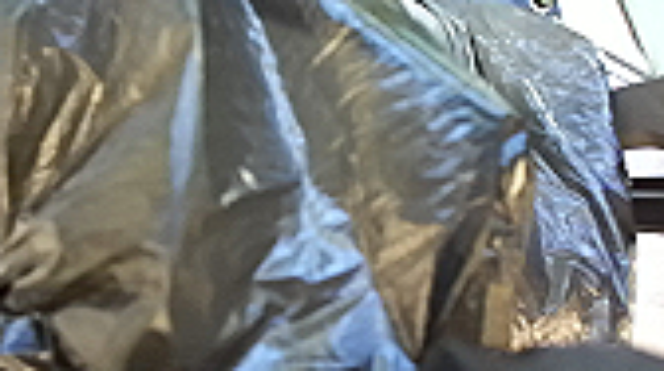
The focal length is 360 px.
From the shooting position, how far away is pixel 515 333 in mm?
127

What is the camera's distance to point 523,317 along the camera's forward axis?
0.124m
